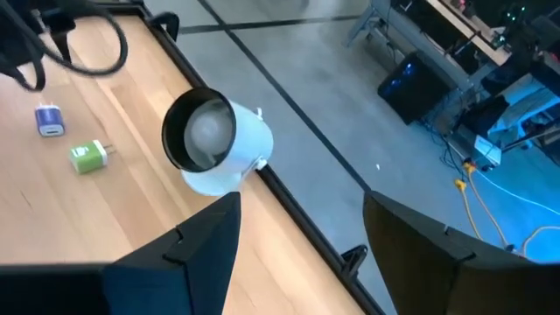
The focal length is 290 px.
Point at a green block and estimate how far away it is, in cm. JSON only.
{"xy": [88, 154], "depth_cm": 39.1}
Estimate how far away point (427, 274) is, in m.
0.069
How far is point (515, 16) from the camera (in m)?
2.398
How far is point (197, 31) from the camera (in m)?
2.110
